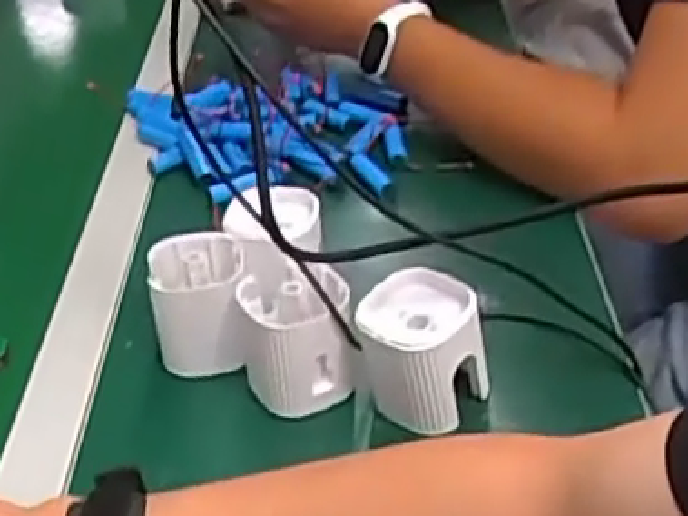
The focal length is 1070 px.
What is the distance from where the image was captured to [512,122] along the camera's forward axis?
34.35 inches

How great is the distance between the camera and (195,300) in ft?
1.913

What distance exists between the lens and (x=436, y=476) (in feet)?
1.478

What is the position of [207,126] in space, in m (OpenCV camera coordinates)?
(-0.106, -0.102, 0.824)

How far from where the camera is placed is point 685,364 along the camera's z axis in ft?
2.791

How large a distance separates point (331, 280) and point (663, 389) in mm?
379

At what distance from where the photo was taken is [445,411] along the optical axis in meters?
0.563

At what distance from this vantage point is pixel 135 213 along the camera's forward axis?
0.814m

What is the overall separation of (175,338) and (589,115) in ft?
1.397

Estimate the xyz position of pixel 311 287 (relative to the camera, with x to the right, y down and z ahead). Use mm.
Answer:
(-17, 15, 556)

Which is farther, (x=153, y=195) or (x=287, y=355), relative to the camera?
(x=153, y=195)

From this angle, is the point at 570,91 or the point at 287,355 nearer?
the point at 287,355

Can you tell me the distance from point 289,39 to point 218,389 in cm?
38.6

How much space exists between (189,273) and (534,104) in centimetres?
37.2

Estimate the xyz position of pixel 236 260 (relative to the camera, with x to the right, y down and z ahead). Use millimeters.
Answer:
(-60, 2, 600)

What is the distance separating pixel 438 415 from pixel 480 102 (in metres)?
0.361

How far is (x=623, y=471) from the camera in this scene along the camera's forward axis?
1.393 feet

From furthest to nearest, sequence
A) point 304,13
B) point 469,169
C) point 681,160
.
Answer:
point 304,13
point 469,169
point 681,160

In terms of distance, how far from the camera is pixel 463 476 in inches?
17.65

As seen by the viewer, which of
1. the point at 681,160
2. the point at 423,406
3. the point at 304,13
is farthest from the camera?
the point at 304,13

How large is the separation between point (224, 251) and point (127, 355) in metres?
0.092

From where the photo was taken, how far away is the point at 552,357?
0.631m
